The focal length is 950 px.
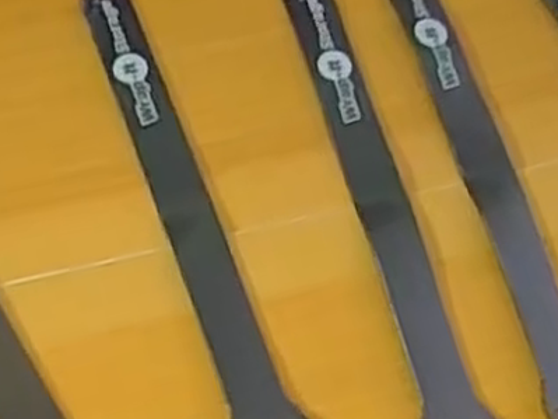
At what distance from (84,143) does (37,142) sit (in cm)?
1.8

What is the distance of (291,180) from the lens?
0.34m

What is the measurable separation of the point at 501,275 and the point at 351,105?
8.2cm

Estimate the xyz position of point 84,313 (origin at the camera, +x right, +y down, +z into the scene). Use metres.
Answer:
(-0.067, 0.035, 0.326)

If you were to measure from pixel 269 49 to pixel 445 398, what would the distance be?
0.14 meters

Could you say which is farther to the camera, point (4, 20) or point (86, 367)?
point (4, 20)

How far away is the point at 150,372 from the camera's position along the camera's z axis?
32.0 cm

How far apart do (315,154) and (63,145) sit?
0.305 ft

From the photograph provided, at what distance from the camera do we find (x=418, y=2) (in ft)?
1.20

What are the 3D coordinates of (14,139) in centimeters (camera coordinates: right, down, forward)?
(-9.8, -2.6, 35.0)

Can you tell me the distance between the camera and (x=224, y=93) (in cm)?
35.5

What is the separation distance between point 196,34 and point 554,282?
162mm

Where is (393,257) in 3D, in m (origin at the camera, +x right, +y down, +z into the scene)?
(0.040, 0.017, 0.331)

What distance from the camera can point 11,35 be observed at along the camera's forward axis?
0.36 metres

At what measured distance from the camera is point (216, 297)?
327 millimetres

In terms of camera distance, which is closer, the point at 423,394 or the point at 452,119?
the point at 423,394

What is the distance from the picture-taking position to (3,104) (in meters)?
0.35

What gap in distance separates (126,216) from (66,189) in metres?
0.03

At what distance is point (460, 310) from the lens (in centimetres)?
32.7

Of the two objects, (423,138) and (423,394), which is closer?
(423,394)

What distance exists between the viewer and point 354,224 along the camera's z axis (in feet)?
1.10
